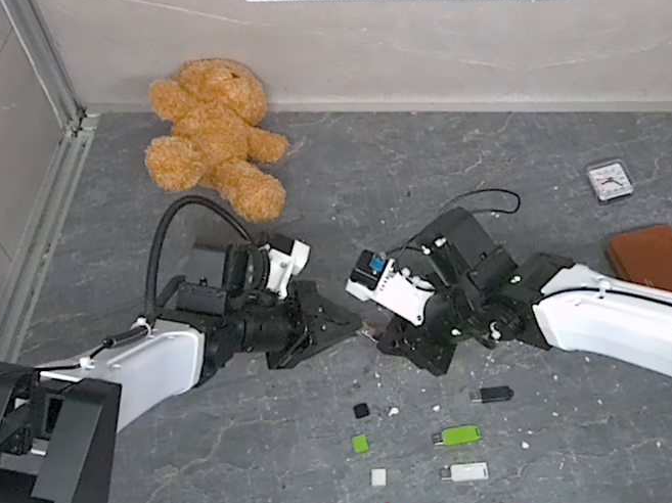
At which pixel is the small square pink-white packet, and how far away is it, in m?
(612, 181), 1.112 m
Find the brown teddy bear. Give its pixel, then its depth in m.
(214, 108), 1.113 m
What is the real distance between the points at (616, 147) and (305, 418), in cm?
63.8
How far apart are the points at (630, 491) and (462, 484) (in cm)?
19.1
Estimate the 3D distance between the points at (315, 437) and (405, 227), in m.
0.33
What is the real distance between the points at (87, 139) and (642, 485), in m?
0.95
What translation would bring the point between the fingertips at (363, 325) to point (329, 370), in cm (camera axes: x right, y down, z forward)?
-4.5, 6.9, 5.9
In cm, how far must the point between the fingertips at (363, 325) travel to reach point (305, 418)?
14.1
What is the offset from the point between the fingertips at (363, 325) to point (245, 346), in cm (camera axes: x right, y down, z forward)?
-12.3, 0.6, -7.8
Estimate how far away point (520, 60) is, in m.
1.20
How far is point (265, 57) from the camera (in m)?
1.19
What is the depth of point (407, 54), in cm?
118.3
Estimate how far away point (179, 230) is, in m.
1.08
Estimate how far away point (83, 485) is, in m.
0.45
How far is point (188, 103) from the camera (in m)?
1.09
